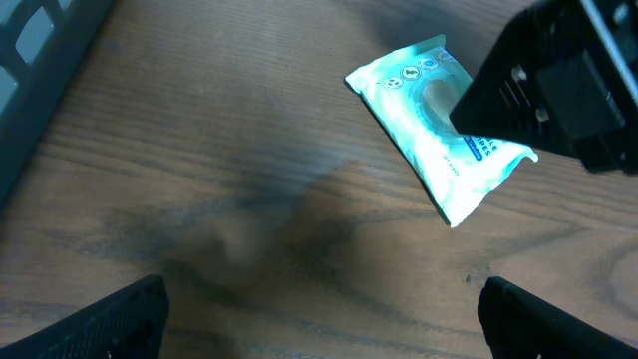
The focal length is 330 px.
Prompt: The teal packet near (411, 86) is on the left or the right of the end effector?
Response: right

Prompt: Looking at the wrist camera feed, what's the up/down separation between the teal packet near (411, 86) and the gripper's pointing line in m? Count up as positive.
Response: 0.033

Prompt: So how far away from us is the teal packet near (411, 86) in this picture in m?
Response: 0.220

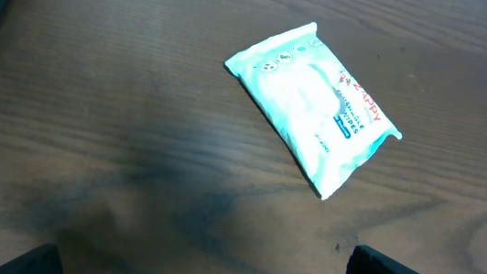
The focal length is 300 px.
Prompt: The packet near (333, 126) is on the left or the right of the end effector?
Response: right

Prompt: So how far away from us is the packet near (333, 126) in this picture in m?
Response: 0.203

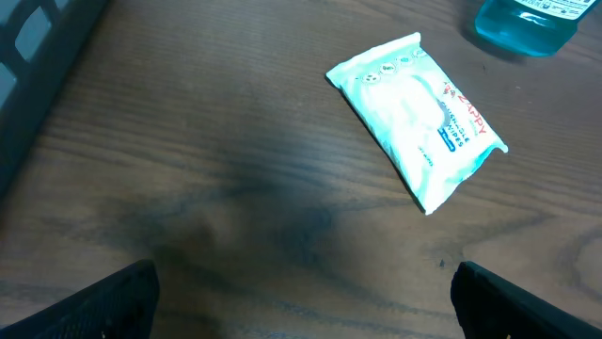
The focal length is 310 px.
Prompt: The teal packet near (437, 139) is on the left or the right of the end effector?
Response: right

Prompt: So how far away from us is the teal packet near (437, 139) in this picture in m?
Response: 0.203

